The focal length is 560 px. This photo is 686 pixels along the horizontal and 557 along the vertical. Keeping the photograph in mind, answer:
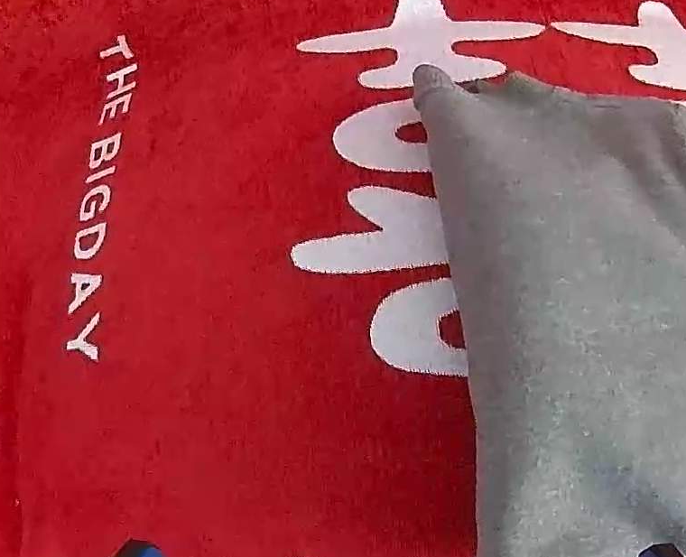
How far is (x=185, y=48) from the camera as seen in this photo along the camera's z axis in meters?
0.43

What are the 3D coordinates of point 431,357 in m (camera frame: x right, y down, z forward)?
(0.049, 0.044, 0.303)

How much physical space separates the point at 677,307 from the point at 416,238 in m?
0.15

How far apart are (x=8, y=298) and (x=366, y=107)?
0.32 m

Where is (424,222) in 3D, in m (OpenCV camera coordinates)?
(0.048, -0.034, 0.332)

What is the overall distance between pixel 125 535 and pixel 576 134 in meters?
0.37

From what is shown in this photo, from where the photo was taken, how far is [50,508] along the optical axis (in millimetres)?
334

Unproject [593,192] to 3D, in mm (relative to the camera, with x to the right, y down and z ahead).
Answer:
(128, -49, 269)

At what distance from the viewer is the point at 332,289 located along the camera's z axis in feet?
1.08

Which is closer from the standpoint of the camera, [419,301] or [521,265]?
[521,265]

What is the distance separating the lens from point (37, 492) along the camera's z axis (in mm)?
342

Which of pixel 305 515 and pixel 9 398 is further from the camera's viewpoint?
pixel 9 398

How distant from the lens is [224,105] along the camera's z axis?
0.41 meters

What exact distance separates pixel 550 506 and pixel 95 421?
28.7 centimetres

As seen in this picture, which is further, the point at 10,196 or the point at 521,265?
the point at 10,196

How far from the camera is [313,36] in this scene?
1.364 feet

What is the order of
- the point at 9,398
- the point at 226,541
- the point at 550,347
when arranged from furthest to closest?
the point at 9,398, the point at 226,541, the point at 550,347

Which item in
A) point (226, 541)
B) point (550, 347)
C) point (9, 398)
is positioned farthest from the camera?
point (9, 398)

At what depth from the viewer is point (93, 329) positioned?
14.24 inches

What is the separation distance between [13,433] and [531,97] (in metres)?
0.44

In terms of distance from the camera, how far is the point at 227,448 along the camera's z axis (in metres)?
0.31

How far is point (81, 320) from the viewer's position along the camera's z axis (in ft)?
1.20

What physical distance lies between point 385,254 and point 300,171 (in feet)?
0.28
